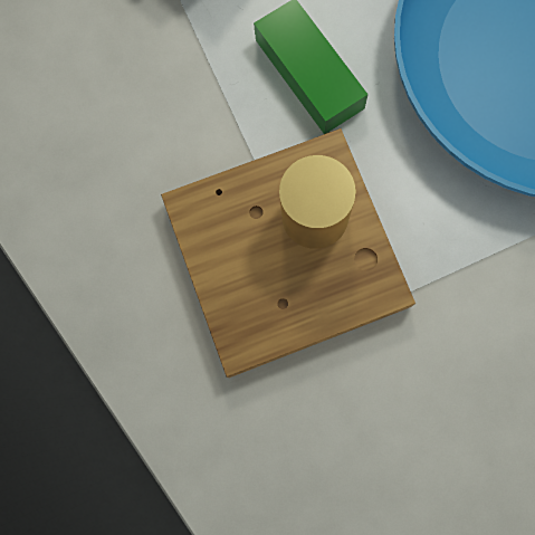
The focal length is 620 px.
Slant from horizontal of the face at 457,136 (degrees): 26
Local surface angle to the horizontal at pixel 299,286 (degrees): 0
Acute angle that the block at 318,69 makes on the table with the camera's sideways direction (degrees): 56
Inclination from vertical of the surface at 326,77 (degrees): 90
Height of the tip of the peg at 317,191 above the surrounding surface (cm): 6
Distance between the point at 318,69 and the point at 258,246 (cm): 14
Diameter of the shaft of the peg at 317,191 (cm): 5
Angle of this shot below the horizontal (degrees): 78
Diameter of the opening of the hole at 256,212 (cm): 1
